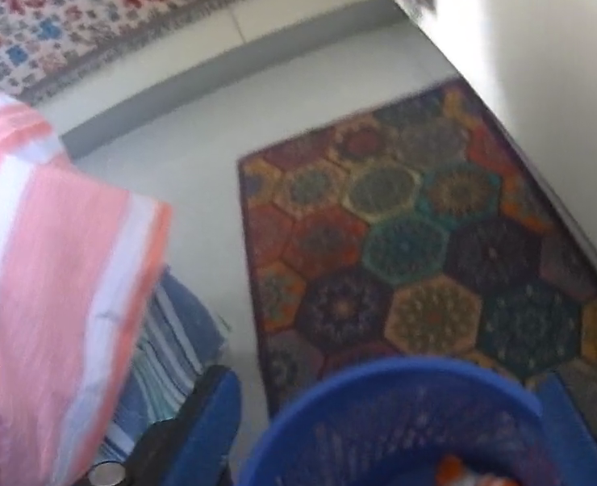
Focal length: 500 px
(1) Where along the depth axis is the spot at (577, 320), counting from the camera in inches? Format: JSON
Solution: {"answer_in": 22.1}
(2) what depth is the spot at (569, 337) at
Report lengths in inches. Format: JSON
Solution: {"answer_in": 21.7}
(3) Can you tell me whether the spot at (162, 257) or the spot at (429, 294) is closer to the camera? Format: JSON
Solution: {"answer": "spot at (162, 257)"}
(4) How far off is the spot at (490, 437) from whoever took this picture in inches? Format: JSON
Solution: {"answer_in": 16.1}
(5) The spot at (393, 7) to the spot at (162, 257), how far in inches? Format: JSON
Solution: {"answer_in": 37.3}
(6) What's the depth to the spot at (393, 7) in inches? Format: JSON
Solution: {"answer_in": 42.2}
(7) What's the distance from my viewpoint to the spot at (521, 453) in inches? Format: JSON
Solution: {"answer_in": 14.8}
